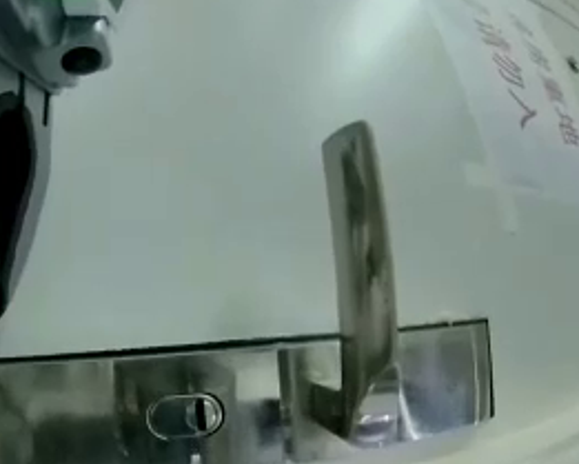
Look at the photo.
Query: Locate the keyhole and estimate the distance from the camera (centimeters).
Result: column 187, row 418, 14 cm
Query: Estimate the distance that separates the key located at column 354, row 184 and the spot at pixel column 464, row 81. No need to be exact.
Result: not in this picture
